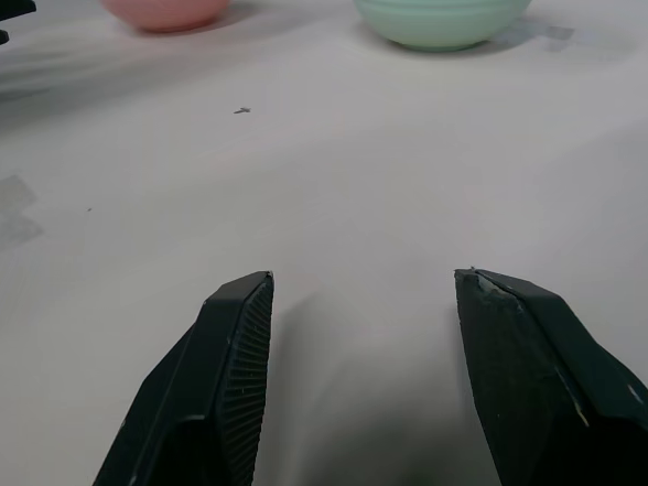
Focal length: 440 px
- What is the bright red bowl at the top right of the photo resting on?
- The bowl at the top right is pale green, not bright red, and it rests on a white surface.
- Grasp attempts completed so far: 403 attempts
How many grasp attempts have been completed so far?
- So far, 403 attempts have been completed.
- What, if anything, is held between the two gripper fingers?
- The gripper is holding nothing.
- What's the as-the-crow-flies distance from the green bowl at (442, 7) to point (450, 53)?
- Around 4.4 centimetres
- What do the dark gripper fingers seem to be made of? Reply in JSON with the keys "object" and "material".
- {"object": "gripper fingers", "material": "plastic or rubber"}
